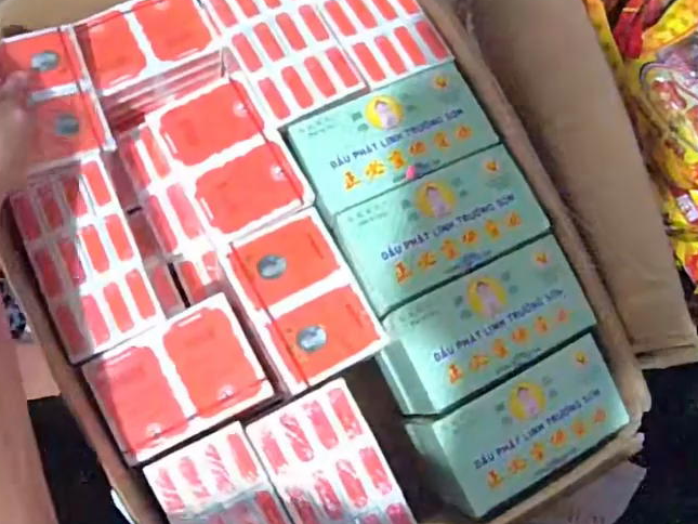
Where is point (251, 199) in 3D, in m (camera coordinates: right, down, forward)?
(-0.066, -0.043, 0.450)

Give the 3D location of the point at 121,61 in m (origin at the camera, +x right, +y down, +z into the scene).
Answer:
(-0.173, -0.159, 0.480)

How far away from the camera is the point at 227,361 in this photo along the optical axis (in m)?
0.435

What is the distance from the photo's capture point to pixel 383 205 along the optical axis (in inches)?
17.90

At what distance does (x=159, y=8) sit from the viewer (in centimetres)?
49.5

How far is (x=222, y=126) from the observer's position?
18.02 inches

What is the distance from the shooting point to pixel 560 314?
1.478 feet

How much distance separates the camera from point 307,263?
46.1cm

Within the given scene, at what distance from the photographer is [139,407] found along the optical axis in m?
0.422

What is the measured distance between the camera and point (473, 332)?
1.439 feet

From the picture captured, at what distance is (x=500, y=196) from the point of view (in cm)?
46.3
